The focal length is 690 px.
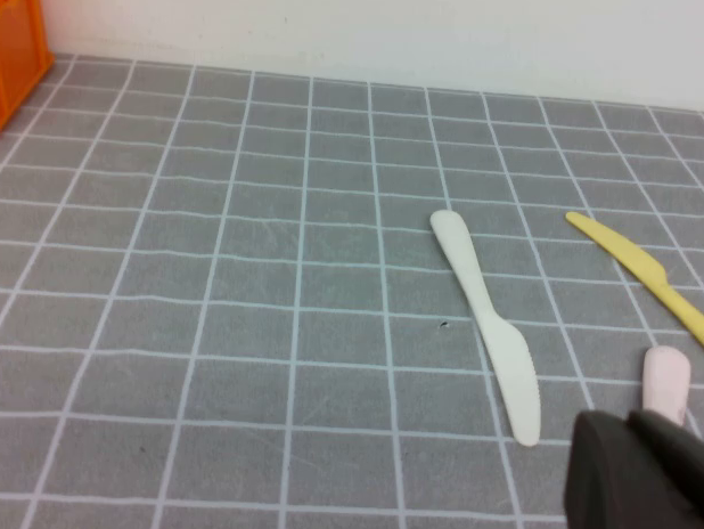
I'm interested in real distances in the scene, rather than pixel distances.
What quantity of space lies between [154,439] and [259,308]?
0.096 m

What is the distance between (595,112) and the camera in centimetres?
60.9

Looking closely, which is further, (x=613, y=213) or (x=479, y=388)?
(x=613, y=213)

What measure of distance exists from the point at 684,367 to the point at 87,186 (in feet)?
1.205

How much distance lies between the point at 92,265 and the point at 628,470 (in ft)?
1.140

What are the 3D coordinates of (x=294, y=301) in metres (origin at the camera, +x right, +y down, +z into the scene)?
(-0.032, 0.021, 0.383)

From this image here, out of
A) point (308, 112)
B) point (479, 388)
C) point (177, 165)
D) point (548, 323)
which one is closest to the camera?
point (479, 388)

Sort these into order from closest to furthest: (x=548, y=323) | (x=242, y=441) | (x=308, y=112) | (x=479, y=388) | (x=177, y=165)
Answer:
(x=242, y=441)
(x=479, y=388)
(x=548, y=323)
(x=177, y=165)
(x=308, y=112)

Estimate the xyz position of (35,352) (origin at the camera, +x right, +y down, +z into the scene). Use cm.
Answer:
(-15.2, 4.3, 33.4)

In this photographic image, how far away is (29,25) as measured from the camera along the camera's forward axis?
515 millimetres

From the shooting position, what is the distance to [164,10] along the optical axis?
0.564m

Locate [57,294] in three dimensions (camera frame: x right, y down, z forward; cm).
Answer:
(-15.6, 1.6, 36.6)

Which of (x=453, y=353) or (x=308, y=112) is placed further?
(x=308, y=112)

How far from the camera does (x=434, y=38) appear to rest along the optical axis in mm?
582

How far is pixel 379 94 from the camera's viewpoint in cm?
59.2

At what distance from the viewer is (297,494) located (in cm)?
29.2

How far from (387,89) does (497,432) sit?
1.175 feet

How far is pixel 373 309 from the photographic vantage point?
15.13 inches

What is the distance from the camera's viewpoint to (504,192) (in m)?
0.495

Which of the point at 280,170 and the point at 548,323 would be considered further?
the point at 280,170

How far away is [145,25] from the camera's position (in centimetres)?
57.1

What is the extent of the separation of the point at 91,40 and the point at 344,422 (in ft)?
1.380

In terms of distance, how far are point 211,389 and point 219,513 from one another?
6.5 cm
